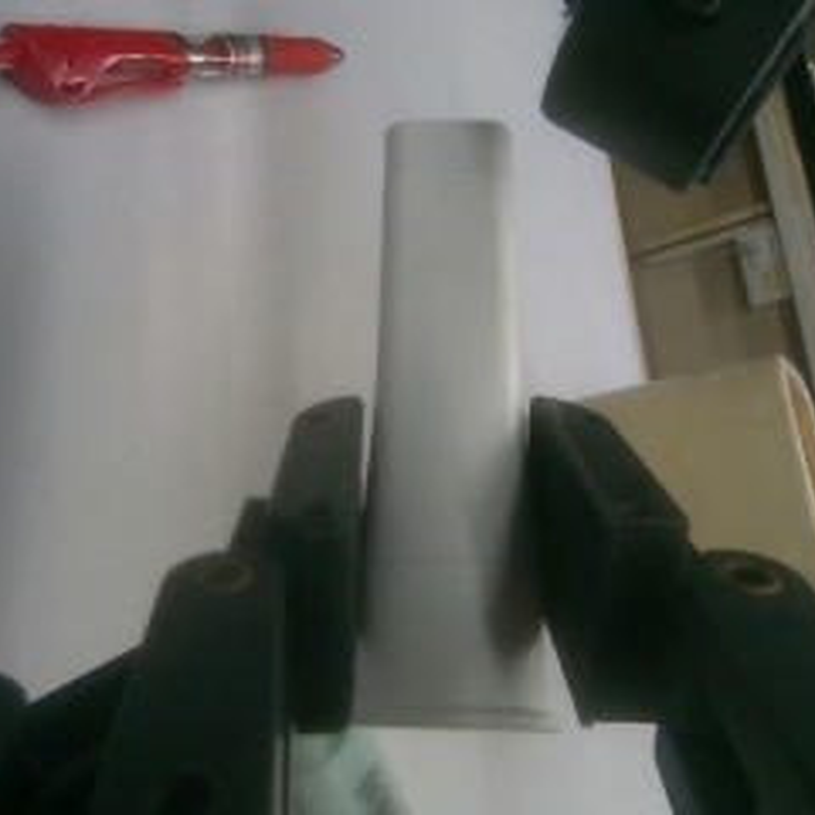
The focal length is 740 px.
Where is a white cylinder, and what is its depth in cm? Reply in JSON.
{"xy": [453, 657], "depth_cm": 7.4}
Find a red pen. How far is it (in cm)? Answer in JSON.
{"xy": [66, 62], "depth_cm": 15.9}
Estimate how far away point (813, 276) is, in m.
1.29
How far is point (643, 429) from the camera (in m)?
0.26
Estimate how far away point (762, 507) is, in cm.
23.8
